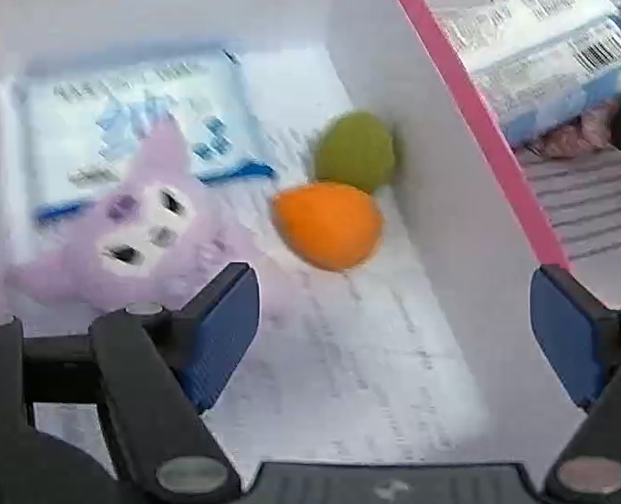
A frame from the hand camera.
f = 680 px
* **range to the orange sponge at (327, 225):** 31 centimeters
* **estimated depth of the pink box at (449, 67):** 27 centimeters
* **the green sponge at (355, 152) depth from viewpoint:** 32 centimeters
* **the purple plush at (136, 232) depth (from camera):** 29 centimeters
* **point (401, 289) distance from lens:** 33 centimeters
